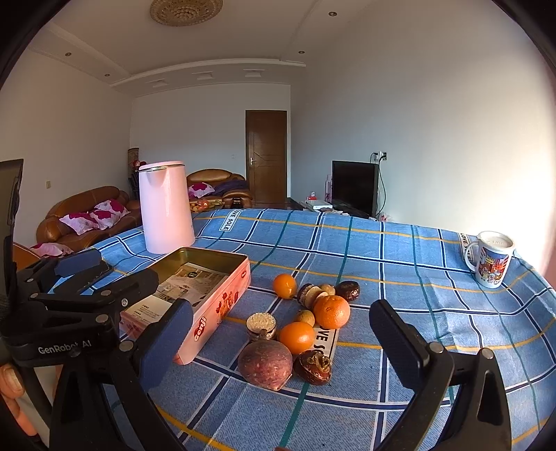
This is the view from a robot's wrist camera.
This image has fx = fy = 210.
Estimate how far from the lens the point at (x=298, y=374) is. Answer in cm.
16.6 centimetres
Find which of the point at (x=420, y=287) and the point at (x=239, y=159) lies farther from the camera.
The point at (x=239, y=159)
What depth would a depth sensor at the camera report for the point at (x=403, y=210), in cm?
144.3 centimetres
Measure how far the point at (x=239, y=159) and the point at (x=419, y=160) are from each other. Answer in cm.
369.7 centimetres
When you look at this picture and think about how far things are from the camera, which would you say is nearer, the point at (x=419, y=160) or the point at (x=253, y=76)?
The point at (x=419, y=160)
What's the z-distance of the point at (x=418, y=267) from the camera, in cm?
37.4 centimetres
